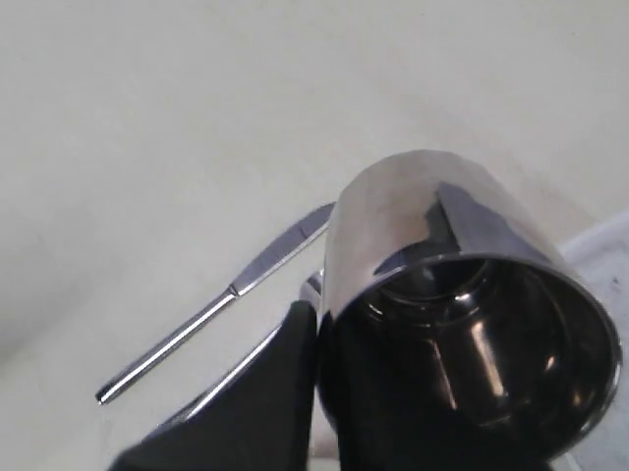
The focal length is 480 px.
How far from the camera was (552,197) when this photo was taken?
33.8cm

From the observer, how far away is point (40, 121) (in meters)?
0.400

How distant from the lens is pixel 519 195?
1.117 feet

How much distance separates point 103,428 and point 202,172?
7.40 inches

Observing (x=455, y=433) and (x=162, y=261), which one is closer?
(x=455, y=433)

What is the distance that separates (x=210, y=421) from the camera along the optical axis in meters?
0.066

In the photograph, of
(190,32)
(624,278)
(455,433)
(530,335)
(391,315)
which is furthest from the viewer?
(190,32)

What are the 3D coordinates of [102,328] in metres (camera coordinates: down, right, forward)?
(0.078, -0.148, 0.342)

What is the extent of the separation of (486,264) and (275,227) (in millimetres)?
210

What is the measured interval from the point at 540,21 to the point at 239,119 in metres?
0.245

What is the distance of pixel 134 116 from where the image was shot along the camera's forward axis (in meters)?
0.391

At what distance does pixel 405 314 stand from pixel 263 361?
3.37 inches

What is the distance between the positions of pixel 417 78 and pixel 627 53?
6.06 inches

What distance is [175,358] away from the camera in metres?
0.330

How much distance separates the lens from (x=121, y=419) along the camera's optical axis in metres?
0.322

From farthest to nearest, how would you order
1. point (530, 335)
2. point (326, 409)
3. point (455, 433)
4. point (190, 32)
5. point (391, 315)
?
point (190, 32) → point (391, 315) → point (530, 335) → point (326, 409) → point (455, 433)

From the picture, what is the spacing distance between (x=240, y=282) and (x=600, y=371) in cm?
25.5

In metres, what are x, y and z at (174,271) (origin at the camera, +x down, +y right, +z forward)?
(0.039, -0.100, 0.348)

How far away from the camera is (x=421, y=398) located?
0.076 meters

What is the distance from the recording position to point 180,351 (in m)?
0.331

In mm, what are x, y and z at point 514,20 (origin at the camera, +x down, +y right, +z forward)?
(-153, 156, 380)

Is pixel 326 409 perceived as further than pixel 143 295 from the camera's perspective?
No

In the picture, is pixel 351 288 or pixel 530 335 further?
pixel 530 335
